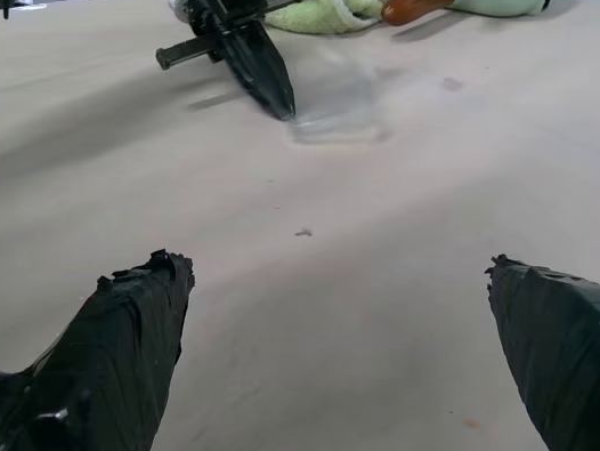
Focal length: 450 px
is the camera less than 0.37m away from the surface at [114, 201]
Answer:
yep
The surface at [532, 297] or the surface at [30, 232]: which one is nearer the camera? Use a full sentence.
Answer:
Of the two, the surface at [532, 297] and the surface at [30, 232], the one nearest the camera is the surface at [532, 297].
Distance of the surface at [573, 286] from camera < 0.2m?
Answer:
yep
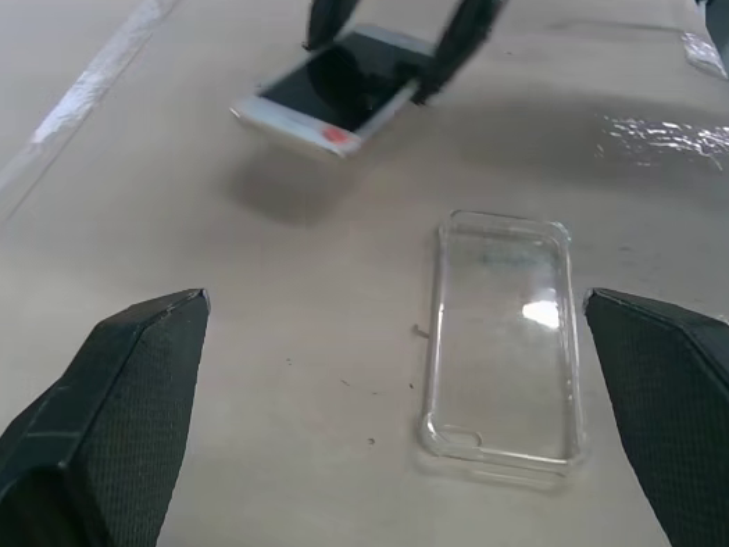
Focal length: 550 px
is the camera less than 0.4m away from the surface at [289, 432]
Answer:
yep
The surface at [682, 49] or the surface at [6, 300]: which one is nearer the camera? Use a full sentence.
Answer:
Of the two, the surface at [682, 49] and the surface at [6, 300], the one nearest the camera is the surface at [6, 300].
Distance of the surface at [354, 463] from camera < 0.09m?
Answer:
nope
